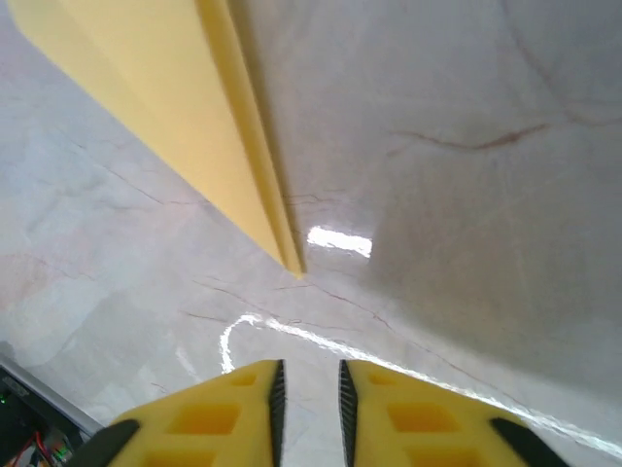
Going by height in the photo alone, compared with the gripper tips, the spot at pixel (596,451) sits lower.
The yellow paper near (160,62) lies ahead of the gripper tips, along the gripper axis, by 4.9 cm.
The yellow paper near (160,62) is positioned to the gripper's left.
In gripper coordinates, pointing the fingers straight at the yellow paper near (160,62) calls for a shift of 4.3 cm left and 6.9 cm up.
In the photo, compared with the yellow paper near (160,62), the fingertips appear lower.
